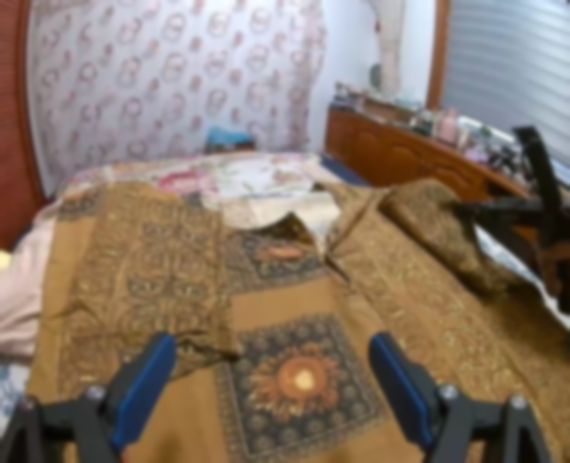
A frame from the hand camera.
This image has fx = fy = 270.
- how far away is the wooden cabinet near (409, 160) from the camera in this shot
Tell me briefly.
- Around 5.1 ft.
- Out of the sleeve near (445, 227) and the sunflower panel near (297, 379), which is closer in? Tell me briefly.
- Should be the sunflower panel.
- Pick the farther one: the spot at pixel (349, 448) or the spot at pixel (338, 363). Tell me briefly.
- the spot at pixel (338, 363)
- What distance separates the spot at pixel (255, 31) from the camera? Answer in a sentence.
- The spot at pixel (255, 31) sits about 5.4 ft away.
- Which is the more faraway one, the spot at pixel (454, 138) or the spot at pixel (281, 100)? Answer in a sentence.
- It's the spot at pixel (281, 100).
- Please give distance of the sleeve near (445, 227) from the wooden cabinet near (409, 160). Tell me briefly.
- 4.7 ft or so.
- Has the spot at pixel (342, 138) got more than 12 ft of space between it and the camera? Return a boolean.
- false
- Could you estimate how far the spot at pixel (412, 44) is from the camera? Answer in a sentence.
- Its depth is about 5.4 ft.
